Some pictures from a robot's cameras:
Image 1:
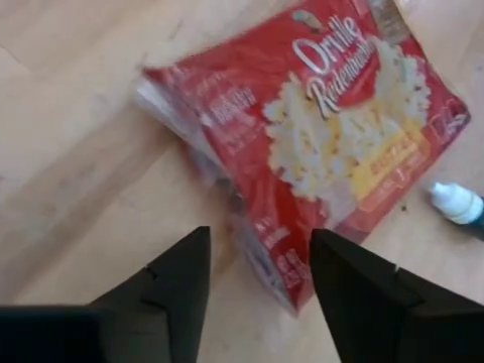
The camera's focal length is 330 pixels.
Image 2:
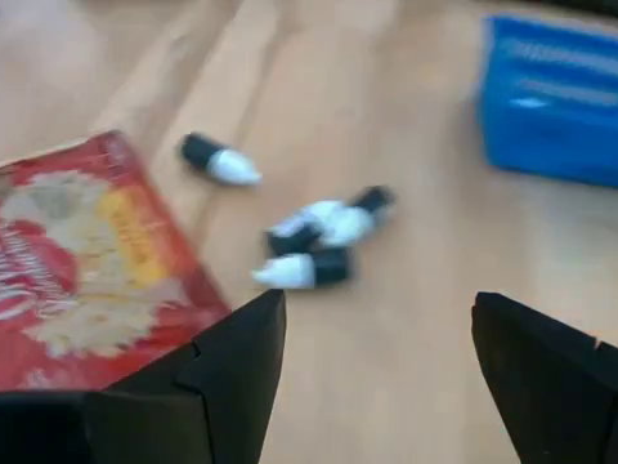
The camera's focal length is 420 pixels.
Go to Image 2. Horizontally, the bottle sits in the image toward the left.
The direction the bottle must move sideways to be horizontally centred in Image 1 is left.
